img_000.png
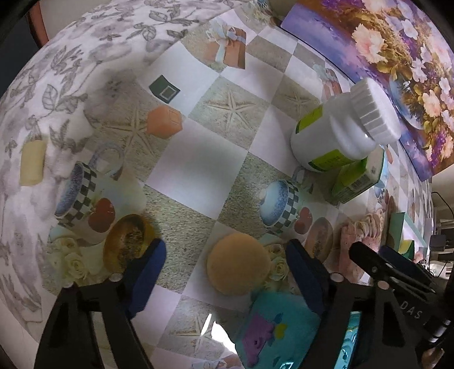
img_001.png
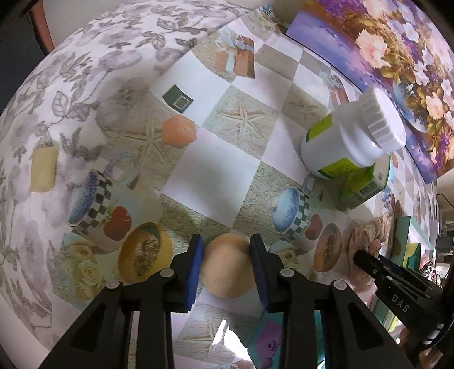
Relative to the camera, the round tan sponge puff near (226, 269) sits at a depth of 4.6 inches.
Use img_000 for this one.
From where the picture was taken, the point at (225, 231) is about 5.5 inches away.
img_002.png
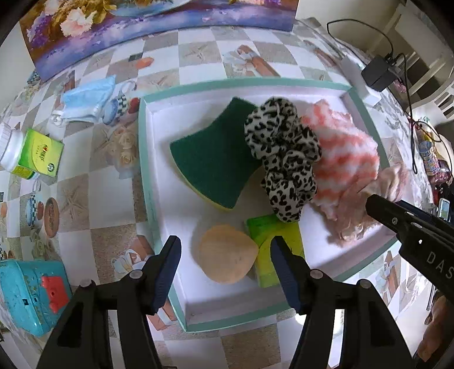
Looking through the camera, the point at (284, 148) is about 5.3 inches away.
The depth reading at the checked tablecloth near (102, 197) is 6.4 inches.
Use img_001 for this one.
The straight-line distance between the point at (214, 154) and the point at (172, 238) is 3.0 inches.
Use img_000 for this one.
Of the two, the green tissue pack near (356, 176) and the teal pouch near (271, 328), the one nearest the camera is the teal pouch.
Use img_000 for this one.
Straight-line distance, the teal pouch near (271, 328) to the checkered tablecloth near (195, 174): 5.1 inches.
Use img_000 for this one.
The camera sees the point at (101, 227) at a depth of 4.3 inches.
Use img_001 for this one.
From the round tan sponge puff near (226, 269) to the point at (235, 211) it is 1.9 inches.
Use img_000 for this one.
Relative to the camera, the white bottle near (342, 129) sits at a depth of 4.2 inches.
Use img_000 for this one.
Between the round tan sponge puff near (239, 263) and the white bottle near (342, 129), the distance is 5.1 inches.
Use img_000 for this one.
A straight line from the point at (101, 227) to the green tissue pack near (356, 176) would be 8.6 inches long.
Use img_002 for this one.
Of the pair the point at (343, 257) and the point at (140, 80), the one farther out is the point at (140, 80).
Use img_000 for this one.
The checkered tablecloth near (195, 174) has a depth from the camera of 5.6 inches.
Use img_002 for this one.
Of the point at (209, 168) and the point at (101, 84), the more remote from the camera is the point at (101, 84).
